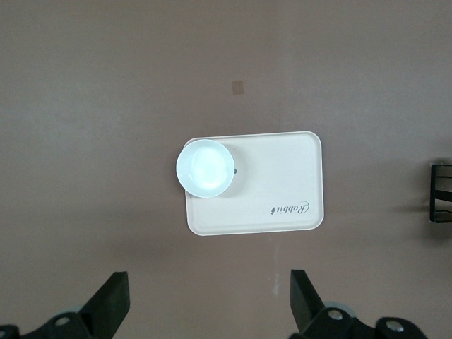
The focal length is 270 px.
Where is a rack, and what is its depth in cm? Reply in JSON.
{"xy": [441, 194], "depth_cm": 58.4}
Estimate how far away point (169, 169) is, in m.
0.616
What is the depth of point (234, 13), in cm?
59.0
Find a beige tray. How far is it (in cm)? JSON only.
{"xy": [282, 177], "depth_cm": 61.2}
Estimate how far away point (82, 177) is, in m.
0.620
